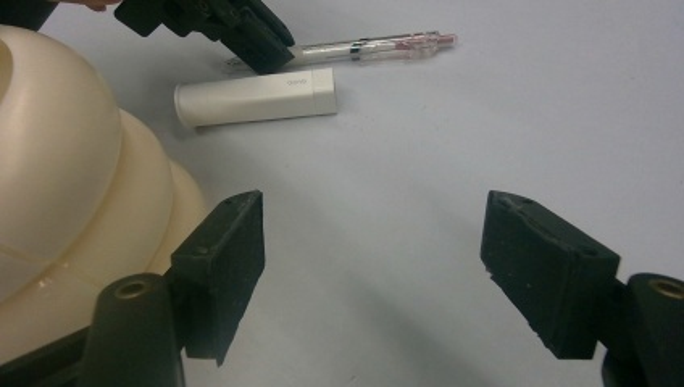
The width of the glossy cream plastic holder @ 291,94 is 23 mm.
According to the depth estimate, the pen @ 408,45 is 215 mm from the camera.
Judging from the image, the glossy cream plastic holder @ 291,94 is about 88 mm long.
